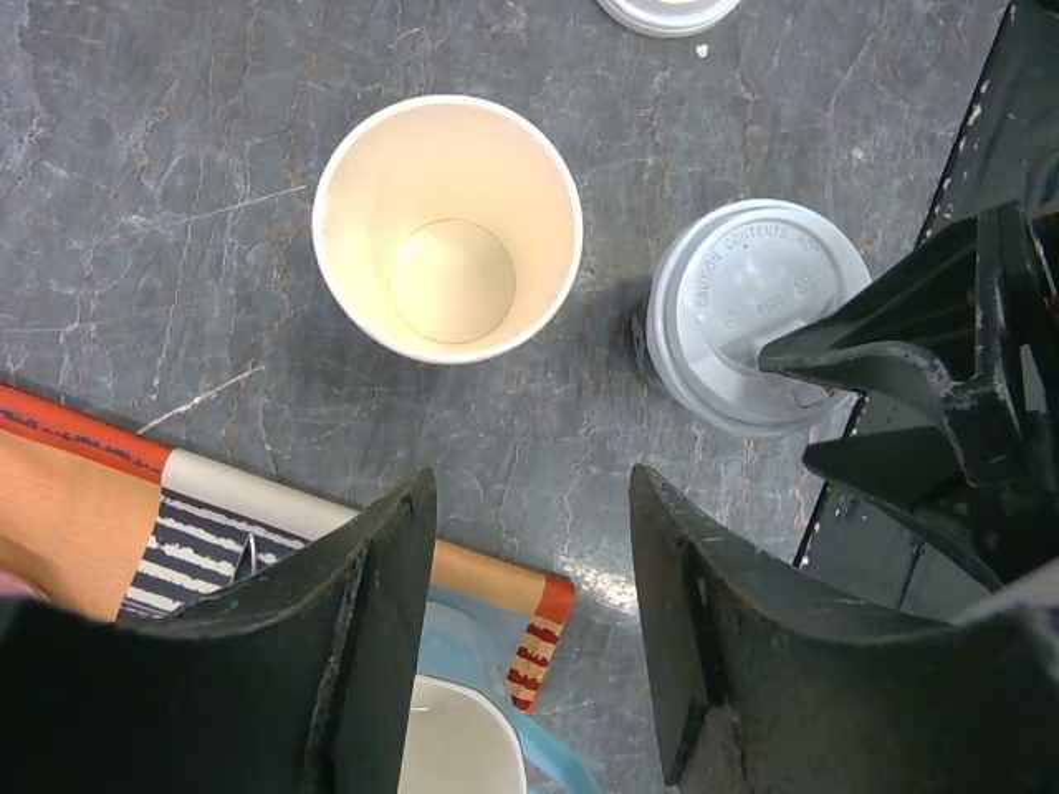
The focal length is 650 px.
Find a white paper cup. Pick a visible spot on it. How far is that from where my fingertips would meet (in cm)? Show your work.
Where the fingertips would meet: at (531, 480), depth ≈ 14.9 cm
White paper cup: at (447, 207), depth ≈ 29.9 cm
Ahead = object depth − fingertip depth = 29.9 − 14.9 = 15.0 cm
Right of the fingertips ≈ -4.0 cm
Down from the fingertips ≈ -10.7 cm
Total distance = √(ahead² + right² + down²) = √(15.0² + (-4.0)² + (-10.7)²) = 18.9 cm
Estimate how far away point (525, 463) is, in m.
0.328
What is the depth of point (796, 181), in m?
0.344
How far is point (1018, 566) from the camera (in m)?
0.159
